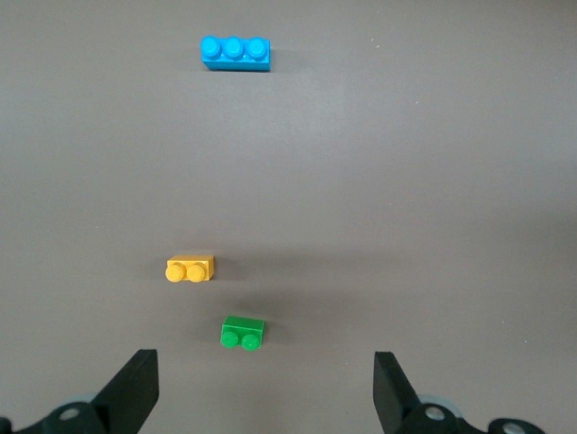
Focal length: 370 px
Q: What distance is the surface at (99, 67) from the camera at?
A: 54.8 cm
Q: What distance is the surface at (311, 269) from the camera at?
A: 58.7 cm
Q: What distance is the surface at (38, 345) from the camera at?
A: 60.6 cm
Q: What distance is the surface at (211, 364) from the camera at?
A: 60.9 cm
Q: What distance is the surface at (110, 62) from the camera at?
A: 54.7 cm
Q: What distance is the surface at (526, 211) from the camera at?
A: 57.3 cm
